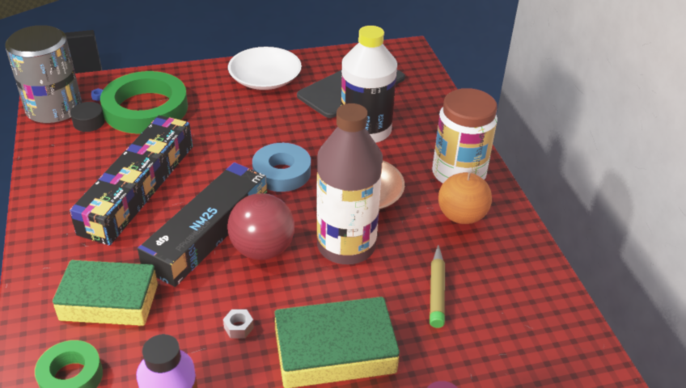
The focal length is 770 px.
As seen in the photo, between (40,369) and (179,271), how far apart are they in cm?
16.8

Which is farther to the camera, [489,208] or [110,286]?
[489,208]

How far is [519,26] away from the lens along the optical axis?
124.0cm

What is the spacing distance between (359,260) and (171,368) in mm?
278

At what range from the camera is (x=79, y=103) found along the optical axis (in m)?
1.031

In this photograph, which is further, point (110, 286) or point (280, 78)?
point (280, 78)

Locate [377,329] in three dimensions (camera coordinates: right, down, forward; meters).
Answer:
(0.033, 0.130, 0.735)

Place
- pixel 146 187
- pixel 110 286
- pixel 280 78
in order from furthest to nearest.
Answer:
1. pixel 280 78
2. pixel 146 187
3. pixel 110 286

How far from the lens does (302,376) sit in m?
0.711

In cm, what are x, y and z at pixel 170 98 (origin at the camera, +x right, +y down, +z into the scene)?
(-23.2, -12.9, 102.7)

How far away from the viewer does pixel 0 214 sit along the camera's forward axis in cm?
222.0

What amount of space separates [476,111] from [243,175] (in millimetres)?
278

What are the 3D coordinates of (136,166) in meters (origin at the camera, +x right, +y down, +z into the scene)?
(-0.241, -0.032, 0.893)

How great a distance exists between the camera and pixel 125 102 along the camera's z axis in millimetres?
1058

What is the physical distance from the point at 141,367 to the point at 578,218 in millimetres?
735

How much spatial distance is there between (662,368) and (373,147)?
520mm

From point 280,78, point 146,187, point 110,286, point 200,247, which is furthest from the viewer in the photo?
point 280,78

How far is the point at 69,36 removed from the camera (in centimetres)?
241.1

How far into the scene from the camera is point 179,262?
798 mm

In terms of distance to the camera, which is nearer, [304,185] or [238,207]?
[238,207]

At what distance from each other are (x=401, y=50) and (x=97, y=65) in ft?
5.252

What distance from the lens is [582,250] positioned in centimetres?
114.9

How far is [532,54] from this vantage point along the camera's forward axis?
121.1 centimetres
